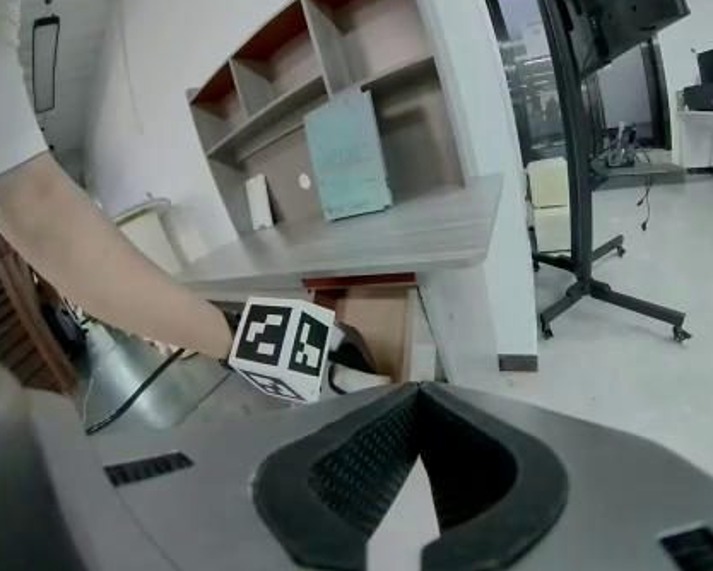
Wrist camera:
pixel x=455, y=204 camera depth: 38 cm.
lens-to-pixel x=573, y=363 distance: 71 cm.
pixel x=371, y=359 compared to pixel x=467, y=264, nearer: Pixel x=467, y=264.
